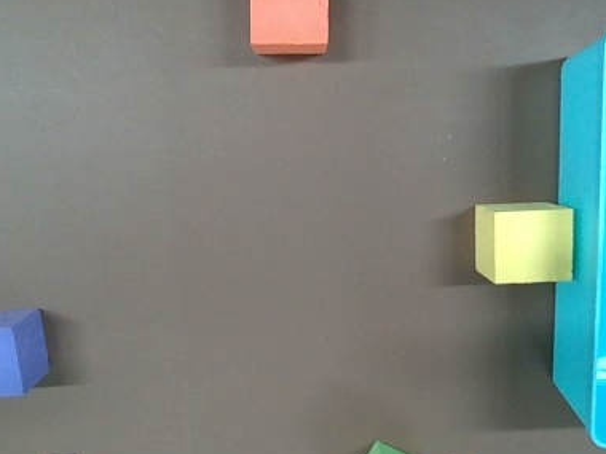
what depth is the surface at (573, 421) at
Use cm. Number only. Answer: 57.5
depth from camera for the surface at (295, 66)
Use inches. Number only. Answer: 21.0
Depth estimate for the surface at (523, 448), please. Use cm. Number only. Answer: 57.9
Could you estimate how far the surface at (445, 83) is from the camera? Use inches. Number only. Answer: 21.0
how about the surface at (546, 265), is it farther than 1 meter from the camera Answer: Nope.
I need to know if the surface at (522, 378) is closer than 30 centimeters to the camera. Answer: Nope.
